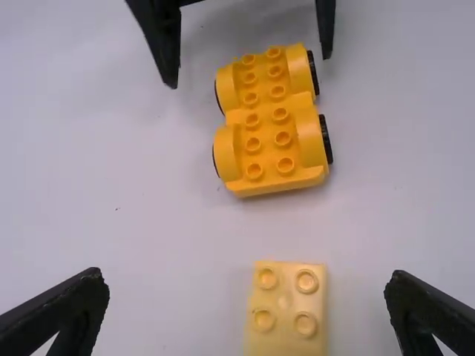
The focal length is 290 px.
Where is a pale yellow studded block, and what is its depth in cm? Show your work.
Position in the image: (286, 320)
Opposite edges: (247, 308), (326, 308)
Apparent span = 326 - 247 = 79 px
Real span ≈ 3.2 cm
Distance from the camera = focal length * real span / apparent span = 290 * 3.2 / 79 = 11.7 cm
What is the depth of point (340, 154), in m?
0.161
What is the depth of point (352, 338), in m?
0.123
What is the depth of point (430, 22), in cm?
17.8
